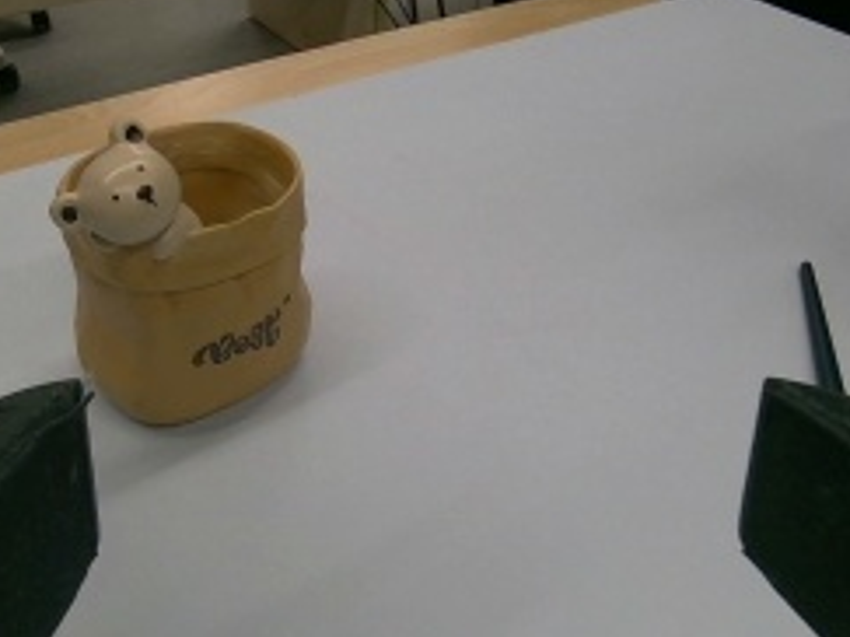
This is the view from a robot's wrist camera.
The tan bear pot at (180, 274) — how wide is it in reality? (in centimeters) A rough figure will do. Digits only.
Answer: 7
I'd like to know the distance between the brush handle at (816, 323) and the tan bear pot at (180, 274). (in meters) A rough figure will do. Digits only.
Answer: 0.26
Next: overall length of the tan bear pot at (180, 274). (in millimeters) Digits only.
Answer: 102
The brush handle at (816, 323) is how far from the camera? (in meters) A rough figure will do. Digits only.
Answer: 0.31
